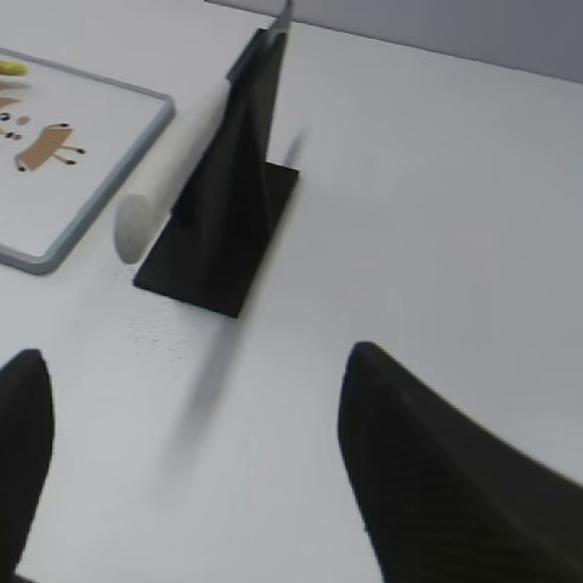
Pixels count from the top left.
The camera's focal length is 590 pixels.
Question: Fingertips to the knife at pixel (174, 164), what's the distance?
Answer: 18.2 cm

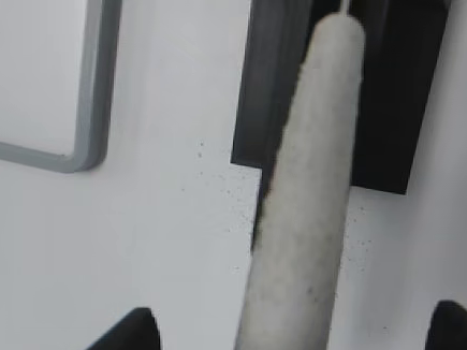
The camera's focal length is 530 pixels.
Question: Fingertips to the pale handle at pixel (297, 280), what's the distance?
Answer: 3.1 cm

